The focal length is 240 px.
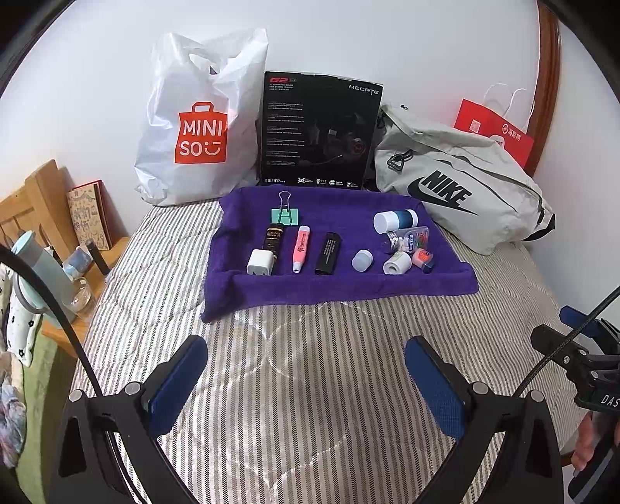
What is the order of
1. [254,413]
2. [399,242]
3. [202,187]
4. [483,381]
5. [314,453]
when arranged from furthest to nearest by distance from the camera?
1. [202,187]
2. [399,242]
3. [483,381]
4. [254,413]
5. [314,453]

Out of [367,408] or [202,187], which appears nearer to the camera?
[367,408]

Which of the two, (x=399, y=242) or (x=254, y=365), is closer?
(x=254, y=365)

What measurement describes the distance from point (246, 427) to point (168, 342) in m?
0.125

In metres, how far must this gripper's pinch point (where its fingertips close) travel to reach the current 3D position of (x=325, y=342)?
0.124

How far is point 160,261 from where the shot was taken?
30.4 centimetres

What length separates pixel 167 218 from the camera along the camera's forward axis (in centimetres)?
37.2

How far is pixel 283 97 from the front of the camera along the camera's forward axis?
0.329m

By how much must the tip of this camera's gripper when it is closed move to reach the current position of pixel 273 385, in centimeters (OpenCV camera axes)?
(-3.1, 7.6, 7.7)

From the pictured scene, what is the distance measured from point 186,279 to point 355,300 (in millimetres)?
218

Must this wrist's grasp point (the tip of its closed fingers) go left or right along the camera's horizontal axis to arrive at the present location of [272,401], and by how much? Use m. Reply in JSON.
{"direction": "left", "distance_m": 0.031}

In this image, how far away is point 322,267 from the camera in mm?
299

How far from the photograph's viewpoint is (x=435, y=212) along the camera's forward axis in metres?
0.399

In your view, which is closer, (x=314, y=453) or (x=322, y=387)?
(x=314, y=453)

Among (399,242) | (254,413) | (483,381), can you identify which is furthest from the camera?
(399,242)

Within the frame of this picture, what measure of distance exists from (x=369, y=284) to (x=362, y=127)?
0.994 ft

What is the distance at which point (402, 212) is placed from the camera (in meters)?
0.368

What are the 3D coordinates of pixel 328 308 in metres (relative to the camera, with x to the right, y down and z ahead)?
(0.026, 0.046, 0.275)

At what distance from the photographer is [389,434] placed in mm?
176

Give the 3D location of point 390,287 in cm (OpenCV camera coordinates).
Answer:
(10.2, 2.2, 27.5)

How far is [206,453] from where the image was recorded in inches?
5.92

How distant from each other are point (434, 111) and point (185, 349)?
2.033ft

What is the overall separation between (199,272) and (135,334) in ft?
0.396

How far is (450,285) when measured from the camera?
0.935 ft

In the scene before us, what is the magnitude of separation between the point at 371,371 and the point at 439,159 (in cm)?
40.0

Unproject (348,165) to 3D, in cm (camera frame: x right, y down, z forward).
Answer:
(8.5, -20.5, 43.4)

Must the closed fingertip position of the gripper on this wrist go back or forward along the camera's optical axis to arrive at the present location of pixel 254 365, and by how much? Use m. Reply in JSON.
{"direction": "forward", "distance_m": 0.089}
